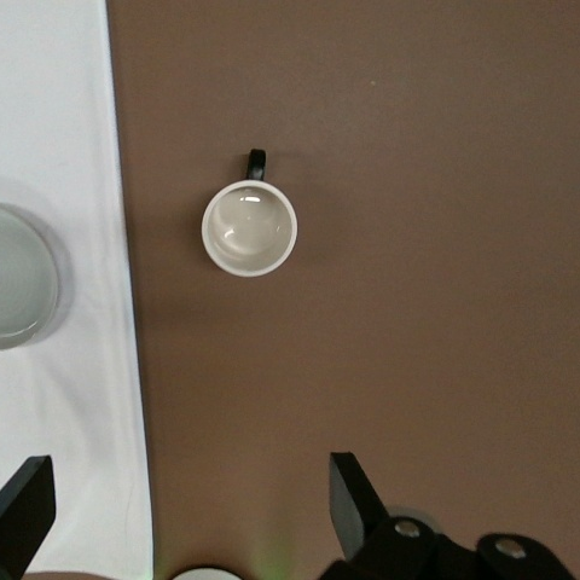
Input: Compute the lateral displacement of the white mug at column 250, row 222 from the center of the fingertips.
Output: Right by 4.7 cm
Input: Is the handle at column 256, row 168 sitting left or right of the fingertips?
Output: Right
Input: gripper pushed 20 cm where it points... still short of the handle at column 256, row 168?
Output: Yes
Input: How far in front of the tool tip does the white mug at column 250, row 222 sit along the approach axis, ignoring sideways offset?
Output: Around 39.9 cm
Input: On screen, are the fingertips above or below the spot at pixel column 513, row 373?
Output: Below
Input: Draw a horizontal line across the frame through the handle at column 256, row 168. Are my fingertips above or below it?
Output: Below
